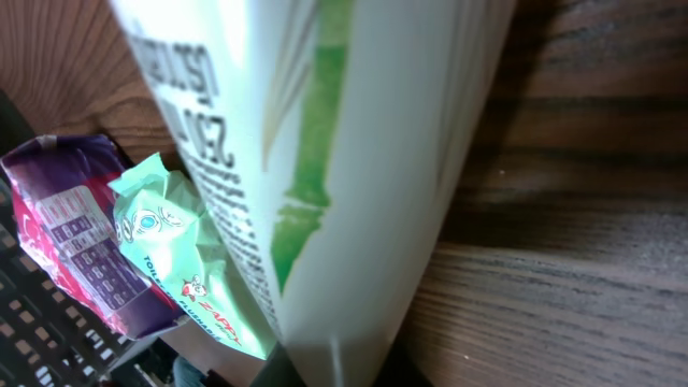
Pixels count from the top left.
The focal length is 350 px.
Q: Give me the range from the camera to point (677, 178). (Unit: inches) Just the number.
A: 2.3
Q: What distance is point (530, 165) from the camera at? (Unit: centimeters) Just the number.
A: 7.2
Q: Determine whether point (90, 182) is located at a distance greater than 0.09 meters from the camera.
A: yes
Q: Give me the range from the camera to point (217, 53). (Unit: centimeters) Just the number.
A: 4.4
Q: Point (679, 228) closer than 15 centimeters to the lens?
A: yes
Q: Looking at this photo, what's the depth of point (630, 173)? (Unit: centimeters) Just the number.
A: 6.2
